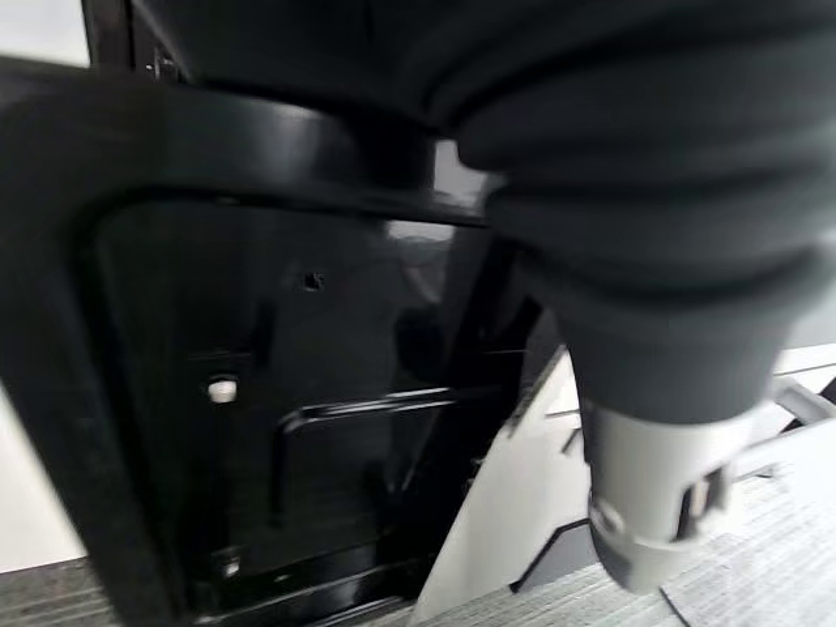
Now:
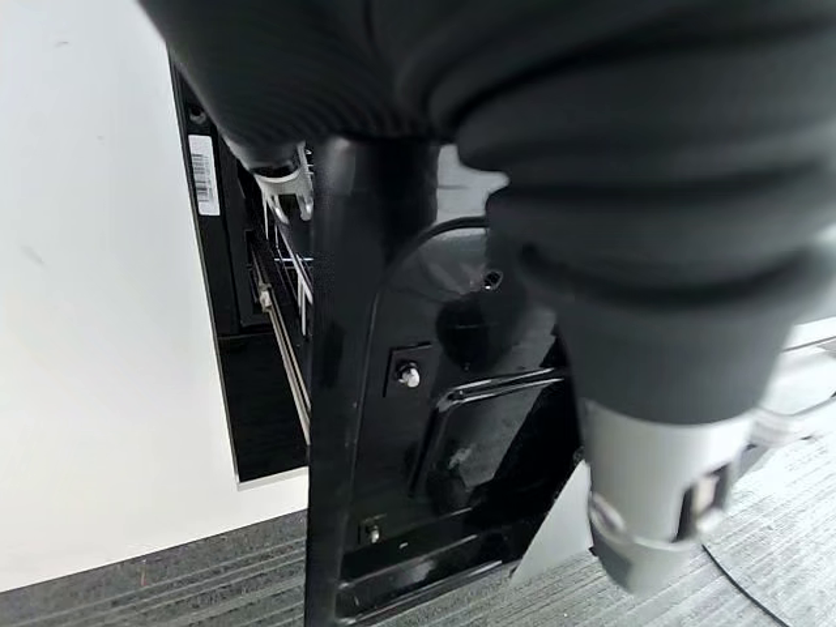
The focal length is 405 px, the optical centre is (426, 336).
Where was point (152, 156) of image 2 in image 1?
hidden
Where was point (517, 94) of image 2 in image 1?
on the gripper
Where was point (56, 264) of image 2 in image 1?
out of view
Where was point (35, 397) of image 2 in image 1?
out of view
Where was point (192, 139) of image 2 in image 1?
hidden
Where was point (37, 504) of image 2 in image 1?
out of view
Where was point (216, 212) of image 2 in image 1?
hidden
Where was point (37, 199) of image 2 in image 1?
out of view
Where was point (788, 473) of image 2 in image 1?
[747, 511]
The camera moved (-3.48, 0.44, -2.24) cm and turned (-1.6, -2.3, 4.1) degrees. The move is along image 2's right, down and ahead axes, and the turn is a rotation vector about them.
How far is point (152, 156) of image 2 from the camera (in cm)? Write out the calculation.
Same point in image 1: hidden, so can't triangulate
Estimated depth ≈ 28.6 cm
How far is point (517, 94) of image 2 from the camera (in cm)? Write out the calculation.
Same point in image 1: it moves with the camera, so can't triangulate
Estimated depth ≈ 5.1 cm
